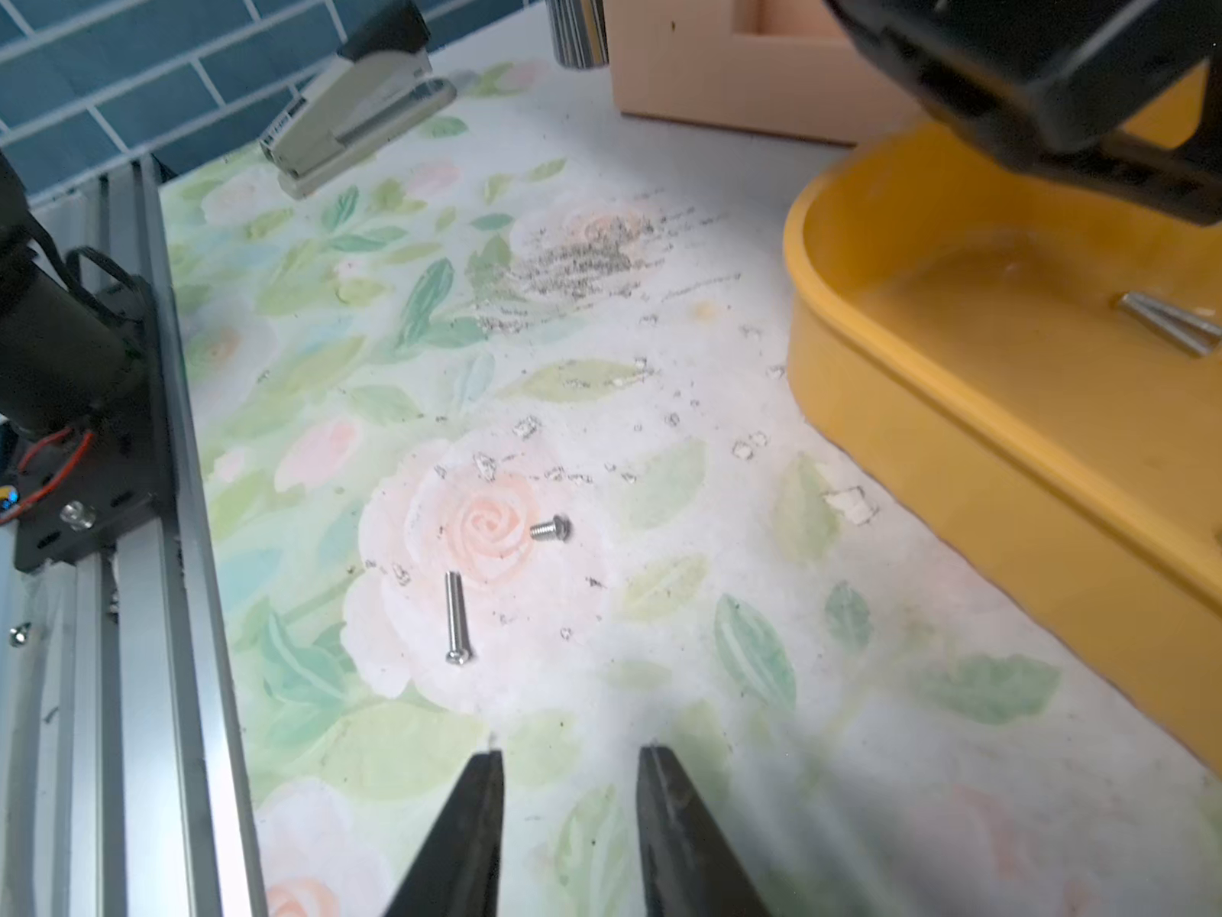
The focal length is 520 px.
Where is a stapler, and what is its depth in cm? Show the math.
Position in the image: (365, 104)
Endpoints: (263, 155), (427, 49)
Apparent span = sqrt((427 - 263)**2 + (155 - 49)**2) = 195 px
Real span ~ 14.4 cm
Distance from the camera = focal length * real span / apparent span = 520 * 14.4 / 195 = 38.4 cm
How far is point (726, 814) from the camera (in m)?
0.148
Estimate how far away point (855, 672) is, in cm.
16.1
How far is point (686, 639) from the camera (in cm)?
17.4
